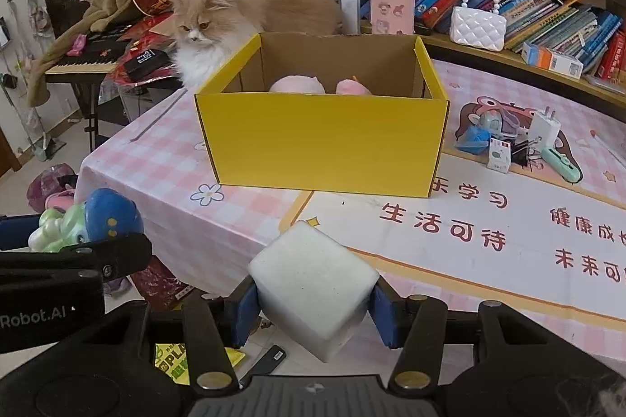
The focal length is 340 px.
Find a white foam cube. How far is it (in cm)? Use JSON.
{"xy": [314, 291], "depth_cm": 12.5}
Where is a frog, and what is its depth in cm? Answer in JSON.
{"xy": [86, 223], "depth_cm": 13.3}
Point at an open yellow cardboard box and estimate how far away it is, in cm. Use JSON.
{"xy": [325, 142], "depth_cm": 32.1}
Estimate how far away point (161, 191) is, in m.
0.38
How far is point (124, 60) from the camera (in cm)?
72.6
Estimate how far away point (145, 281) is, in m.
0.99
